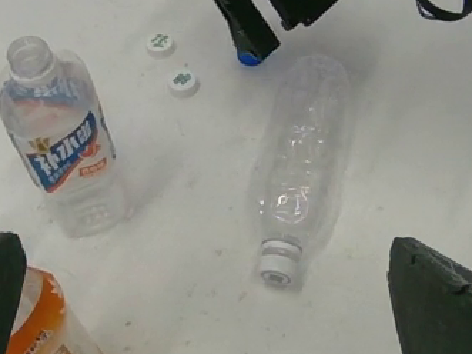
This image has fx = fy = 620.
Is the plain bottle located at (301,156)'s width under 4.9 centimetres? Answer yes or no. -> no
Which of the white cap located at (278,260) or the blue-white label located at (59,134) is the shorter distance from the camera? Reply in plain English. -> The blue-white label sits closer.
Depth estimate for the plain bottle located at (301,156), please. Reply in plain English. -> The plain bottle located at (301,156) sits about 57 centimetres away.
